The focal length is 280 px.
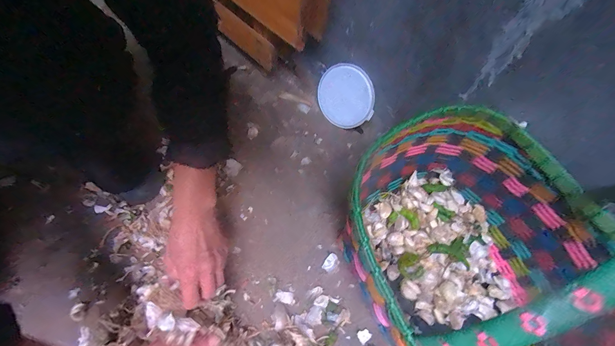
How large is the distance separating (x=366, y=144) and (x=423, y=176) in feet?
0.436

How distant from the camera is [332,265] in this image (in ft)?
1.588

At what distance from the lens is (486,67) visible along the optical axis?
36.0 centimetres

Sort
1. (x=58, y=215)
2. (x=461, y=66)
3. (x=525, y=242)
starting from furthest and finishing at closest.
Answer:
(x=58, y=215) → (x=525, y=242) → (x=461, y=66)

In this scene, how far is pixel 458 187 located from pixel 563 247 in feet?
0.521

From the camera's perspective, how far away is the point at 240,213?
50.8 cm

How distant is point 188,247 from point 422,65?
0.432 m

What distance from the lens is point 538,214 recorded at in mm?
408

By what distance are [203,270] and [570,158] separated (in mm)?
486

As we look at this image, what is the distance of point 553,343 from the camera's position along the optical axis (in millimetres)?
391

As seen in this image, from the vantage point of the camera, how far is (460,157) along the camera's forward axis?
1.502 feet

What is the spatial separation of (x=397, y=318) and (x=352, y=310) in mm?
202

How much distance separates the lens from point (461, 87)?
1.334ft

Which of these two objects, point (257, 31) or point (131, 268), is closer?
point (131, 268)

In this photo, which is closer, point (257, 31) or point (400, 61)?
point (400, 61)

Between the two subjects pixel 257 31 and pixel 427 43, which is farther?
pixel 257 31

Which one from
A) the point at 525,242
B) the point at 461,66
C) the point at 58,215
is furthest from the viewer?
the point at 58,215

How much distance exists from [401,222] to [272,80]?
1.364 feet

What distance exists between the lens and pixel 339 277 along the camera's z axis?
0.476 metres

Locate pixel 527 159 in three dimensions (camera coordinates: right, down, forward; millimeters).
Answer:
(304, -18, 381)

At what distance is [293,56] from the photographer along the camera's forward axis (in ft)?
2.081

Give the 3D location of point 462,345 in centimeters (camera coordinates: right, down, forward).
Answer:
(12.4, 13.9, 22.2)

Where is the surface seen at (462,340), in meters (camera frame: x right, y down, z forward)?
(0.124, 0.134, 0.221)
